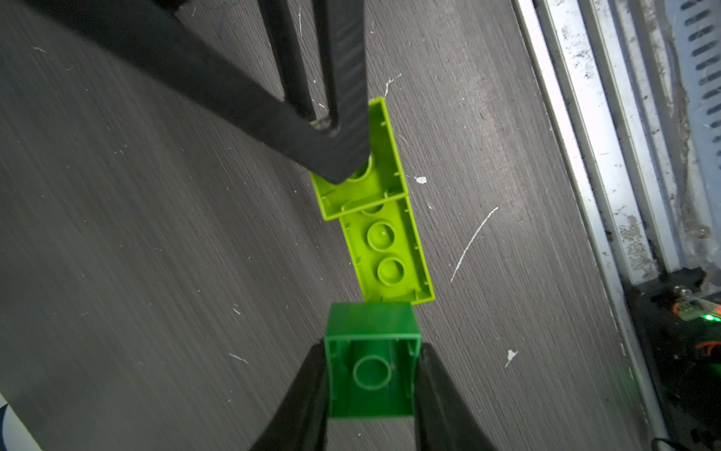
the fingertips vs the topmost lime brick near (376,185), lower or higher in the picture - lower
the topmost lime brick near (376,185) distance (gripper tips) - 6 cm
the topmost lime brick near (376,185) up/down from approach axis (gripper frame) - up: 5 cm
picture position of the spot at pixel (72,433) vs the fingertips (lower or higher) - lower
